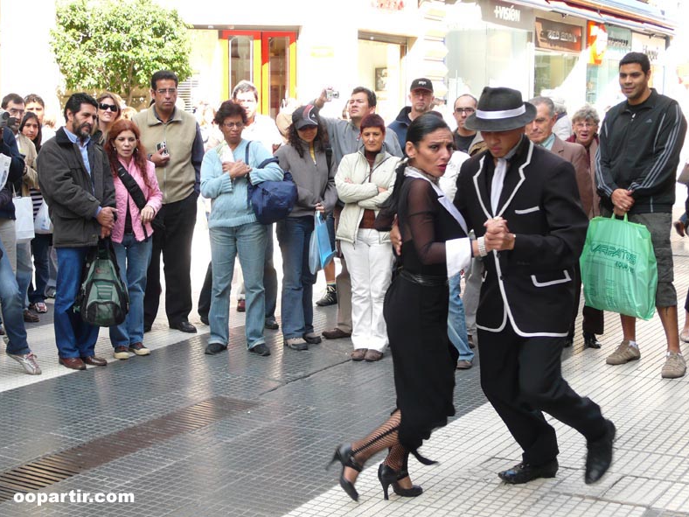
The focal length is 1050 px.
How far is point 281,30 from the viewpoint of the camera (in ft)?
70.7

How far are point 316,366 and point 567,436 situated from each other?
230 cm

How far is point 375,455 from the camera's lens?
5.19 meters

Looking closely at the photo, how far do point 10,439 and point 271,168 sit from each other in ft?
9.48

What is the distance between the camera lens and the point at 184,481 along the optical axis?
5.13 metres

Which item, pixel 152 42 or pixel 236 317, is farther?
pixel 152 42

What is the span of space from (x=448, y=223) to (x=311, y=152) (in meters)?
3.70

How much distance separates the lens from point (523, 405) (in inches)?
187

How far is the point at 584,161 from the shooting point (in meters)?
7.70

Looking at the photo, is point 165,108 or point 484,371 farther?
point 165,108

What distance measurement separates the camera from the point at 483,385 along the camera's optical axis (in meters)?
4.89

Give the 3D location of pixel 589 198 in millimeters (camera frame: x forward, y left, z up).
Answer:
(7665, -1789, 440)

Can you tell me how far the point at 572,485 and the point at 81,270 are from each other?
3.98 m

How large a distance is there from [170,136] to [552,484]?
189 inches

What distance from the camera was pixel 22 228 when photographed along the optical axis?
27.2 ft

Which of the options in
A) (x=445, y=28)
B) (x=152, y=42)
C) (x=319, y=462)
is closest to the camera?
(x=319, y=462)

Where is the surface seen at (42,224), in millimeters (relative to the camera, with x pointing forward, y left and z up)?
(9272, 2666, 301)

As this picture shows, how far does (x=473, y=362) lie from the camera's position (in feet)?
25.2

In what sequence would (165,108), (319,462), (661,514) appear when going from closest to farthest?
1. (661,514)
2. (319,462)
3. (165,108)

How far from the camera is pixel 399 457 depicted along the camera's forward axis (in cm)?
480

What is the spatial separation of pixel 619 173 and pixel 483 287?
2.89 metres

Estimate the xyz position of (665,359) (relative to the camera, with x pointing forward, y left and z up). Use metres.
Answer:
(7.62, -2.33, -0.74)

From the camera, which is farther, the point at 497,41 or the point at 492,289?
the point at 497,41
